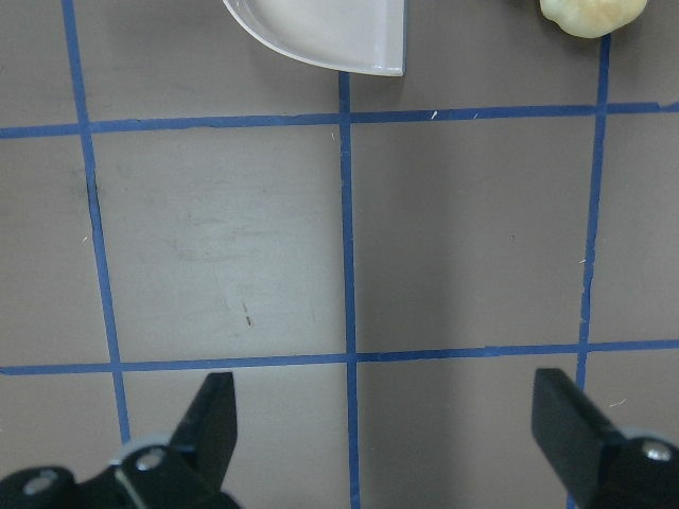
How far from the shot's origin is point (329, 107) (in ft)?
1.494

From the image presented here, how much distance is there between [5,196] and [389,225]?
14.35 inches

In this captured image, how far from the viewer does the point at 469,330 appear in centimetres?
50.3

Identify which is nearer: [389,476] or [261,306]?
[261,306]

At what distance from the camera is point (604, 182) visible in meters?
0.474

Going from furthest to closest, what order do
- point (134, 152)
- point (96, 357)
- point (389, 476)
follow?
point (389, 476) → point (96, 357) → point (134, 152)

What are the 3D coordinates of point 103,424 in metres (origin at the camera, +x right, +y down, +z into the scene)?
(-0.255, 0.179, 0.518)

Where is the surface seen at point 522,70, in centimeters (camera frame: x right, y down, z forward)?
(15.9, -16.7, 45.2)

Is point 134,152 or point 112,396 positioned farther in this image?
point 112,396

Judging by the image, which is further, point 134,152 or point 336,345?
point 336,345

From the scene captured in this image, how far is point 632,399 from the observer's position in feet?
1.716

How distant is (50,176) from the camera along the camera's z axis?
1.519 feet

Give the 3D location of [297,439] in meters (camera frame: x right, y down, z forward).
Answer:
(-0.053, 0.197, 0.525)

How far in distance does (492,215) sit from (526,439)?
0.810ft

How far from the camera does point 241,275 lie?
19.15 inches

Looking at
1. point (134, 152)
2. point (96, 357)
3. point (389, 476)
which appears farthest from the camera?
point (389, 476)

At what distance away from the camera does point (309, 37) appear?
44.0 cm

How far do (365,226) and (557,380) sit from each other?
355 mm

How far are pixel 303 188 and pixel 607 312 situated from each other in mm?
329

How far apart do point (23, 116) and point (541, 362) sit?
0.554 meters

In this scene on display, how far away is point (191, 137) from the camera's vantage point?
45.8 cm

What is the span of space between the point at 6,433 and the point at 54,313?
0.149 m

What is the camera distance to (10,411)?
51.3 centimetres
